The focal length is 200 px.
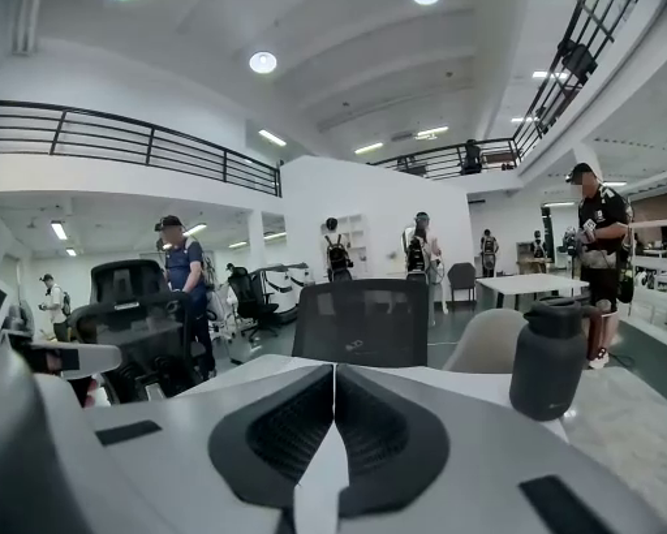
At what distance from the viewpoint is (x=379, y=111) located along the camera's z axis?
494.3 cm

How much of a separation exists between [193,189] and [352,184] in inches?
112.81

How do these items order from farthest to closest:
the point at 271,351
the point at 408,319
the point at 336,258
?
the point at 336,258 → the point at 271,351 → the point at 408,319

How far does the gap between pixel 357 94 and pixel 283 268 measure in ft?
16.224

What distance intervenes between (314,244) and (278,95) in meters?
4.168

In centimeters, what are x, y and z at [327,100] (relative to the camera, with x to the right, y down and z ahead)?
(-17.5, -456.8, 451.9)

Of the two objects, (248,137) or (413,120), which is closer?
(248,137)

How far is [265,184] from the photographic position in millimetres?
4305

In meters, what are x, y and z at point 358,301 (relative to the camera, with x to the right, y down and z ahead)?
(0.083, 0.113, 0.635)

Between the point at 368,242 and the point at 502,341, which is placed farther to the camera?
the point at 368,242

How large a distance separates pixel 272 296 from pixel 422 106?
635.8 cm

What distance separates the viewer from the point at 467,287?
269.6 cm

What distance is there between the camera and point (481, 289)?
3405 mm

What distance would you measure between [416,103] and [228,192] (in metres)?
5.466

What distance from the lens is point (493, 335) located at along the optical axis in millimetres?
567

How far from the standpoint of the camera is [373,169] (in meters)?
3.443

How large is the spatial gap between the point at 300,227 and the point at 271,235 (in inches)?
52.84

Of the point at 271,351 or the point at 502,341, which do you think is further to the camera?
the point at 271,351

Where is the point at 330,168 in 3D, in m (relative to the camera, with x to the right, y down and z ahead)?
(-0.071, -2.023, 3.826)

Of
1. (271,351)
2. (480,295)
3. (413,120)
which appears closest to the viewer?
(271,351)

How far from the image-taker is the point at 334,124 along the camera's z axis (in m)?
5.367

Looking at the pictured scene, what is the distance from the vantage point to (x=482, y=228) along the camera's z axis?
4006 millimetres

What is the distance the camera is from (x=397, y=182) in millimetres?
3265
